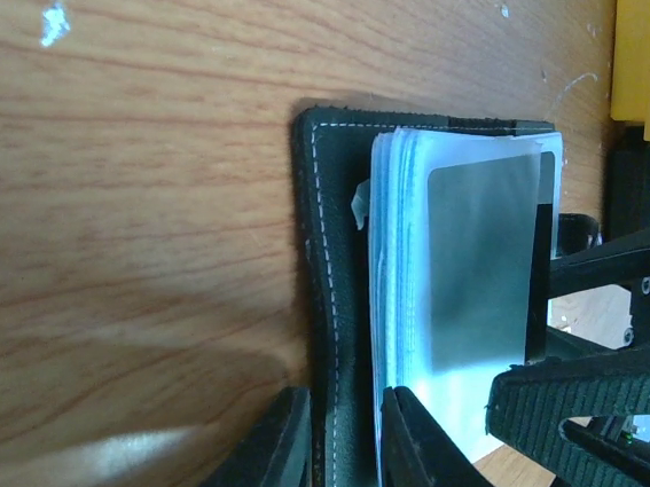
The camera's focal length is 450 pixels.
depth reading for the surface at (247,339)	8.7 cm
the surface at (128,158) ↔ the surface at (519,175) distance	9.6 cm
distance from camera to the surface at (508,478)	21.5 cm
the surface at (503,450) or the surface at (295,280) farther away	the surface at (503,450)
